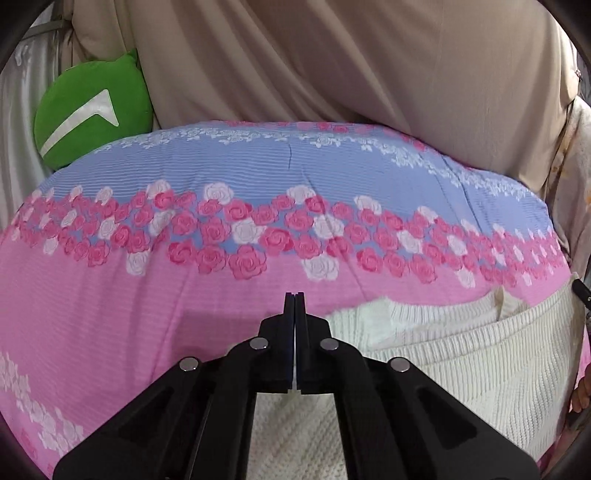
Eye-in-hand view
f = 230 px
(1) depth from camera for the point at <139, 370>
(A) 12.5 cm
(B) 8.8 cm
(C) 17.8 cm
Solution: A
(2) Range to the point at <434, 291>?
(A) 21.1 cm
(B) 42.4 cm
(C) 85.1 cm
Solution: A
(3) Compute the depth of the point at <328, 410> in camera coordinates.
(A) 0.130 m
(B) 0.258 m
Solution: A
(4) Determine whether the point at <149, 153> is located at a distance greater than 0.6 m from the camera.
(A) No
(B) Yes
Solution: A
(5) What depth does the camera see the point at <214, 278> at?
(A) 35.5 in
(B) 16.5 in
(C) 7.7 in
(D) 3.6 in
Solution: C
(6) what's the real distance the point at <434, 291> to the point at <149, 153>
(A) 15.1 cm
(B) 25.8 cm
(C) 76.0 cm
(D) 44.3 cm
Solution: D
